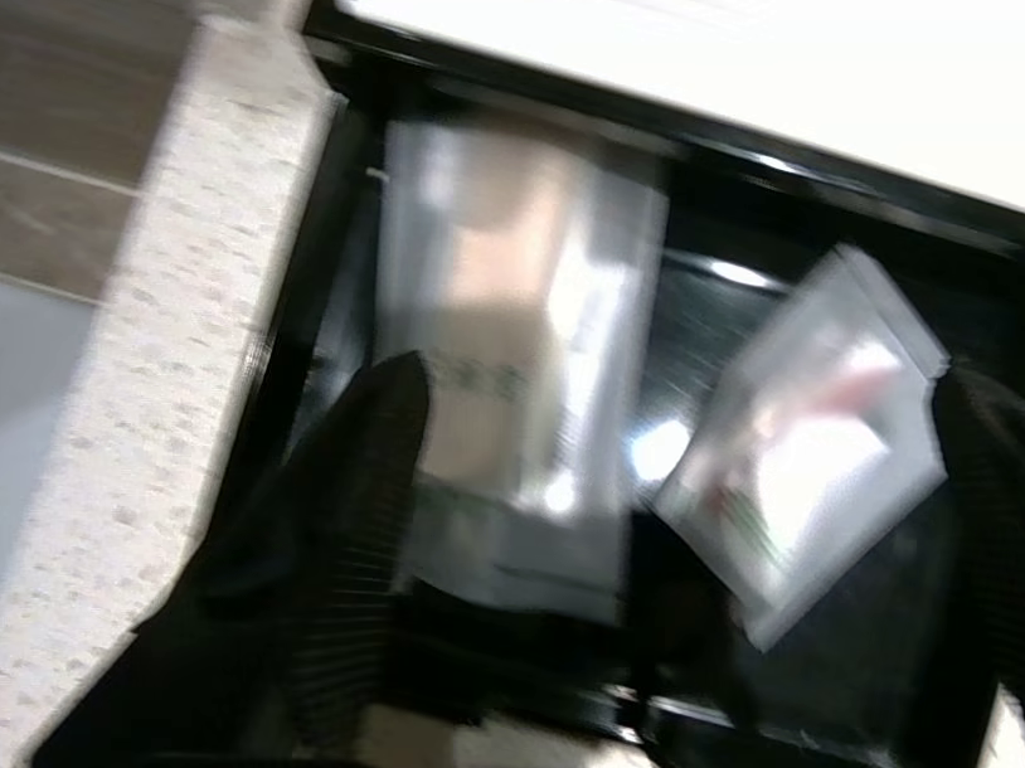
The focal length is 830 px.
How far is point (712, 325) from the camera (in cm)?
24.2
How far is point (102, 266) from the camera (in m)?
0.528
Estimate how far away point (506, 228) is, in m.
0.200
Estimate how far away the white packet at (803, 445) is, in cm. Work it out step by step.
Physical size ≈ 9.0 cm
Endpoints: (695, 551), (926, 327)
Size in the image = sqrt((926 - 695)^2 + (551 - 327)^2) = 322 px
Distance from the camera = focal length * physical size / size in the image = 830 * 9.0 / 322 = 23.2 cm
